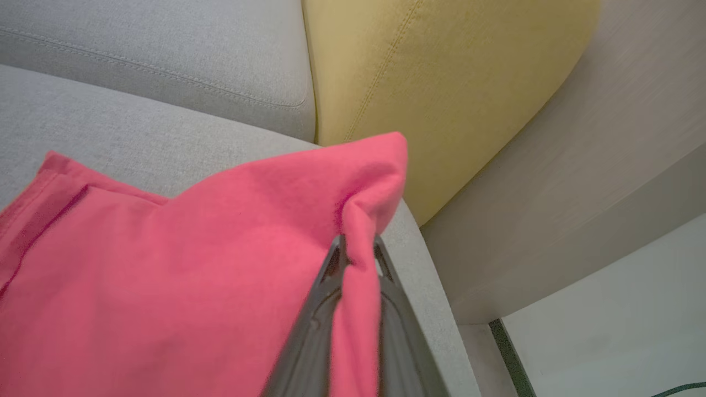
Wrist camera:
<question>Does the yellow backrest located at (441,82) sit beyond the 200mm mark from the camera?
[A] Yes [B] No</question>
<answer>A</answer>
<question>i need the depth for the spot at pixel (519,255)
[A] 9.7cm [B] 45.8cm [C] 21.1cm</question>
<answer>B</answer>
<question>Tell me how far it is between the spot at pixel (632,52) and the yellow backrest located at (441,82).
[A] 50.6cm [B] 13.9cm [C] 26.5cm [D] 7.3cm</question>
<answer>C</answer>
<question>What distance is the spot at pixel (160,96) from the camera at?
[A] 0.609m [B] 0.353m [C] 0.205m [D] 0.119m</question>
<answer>B</answer>
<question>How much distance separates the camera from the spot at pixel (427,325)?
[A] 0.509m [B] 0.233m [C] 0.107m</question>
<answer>B</answer>
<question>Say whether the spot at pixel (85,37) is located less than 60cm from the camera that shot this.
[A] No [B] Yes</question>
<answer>B</answer>
